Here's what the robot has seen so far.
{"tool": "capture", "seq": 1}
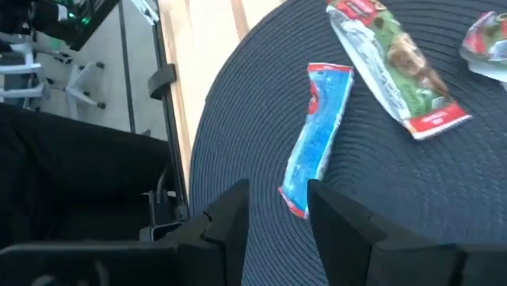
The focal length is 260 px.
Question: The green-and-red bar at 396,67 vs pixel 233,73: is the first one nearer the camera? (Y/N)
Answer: Y

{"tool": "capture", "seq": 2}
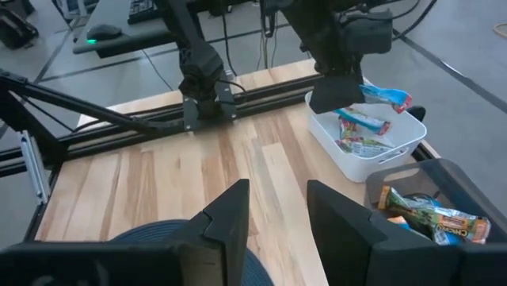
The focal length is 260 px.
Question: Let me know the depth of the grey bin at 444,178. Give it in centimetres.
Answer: Maybe 38.6 centimeters.

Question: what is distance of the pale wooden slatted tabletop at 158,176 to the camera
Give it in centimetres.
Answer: Estimated at 53.3 centimeters.

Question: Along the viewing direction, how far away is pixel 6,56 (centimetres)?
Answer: I'd estimate 320.1 centimeters.

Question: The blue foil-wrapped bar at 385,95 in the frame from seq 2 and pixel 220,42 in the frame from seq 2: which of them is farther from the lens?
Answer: Farther: pixel 220,42 in the frame from seq 2

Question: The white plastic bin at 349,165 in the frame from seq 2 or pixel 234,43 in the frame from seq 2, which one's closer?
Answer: The white plastic bin at 349,165 in the frame from seq 2 sits closer.

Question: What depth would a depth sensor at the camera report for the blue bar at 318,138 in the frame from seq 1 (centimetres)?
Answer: The camera is 19.5 centimeters from the blue bar at 318,138 in the frame from seq 1.

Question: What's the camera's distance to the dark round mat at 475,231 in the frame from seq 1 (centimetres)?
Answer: 15.8 centimeters, roughly.

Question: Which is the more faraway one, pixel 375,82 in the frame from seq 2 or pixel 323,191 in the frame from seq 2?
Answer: Pixel 375,82 in the frame from seq 2 sits farther back.

